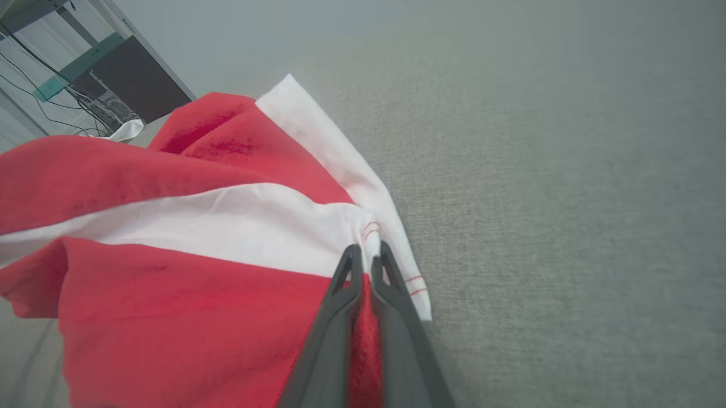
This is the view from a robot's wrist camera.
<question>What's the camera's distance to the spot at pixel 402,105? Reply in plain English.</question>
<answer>The camera is 7.2 in from the spot at pixel 402,105.</answer>
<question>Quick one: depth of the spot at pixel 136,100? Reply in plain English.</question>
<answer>Looks like 49.9 in.</answer>
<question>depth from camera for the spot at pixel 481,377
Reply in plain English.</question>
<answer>Close to 3.6 in.</answer>
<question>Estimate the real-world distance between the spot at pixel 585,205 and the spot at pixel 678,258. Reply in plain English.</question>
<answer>Looks like 1.2 in.</answer>
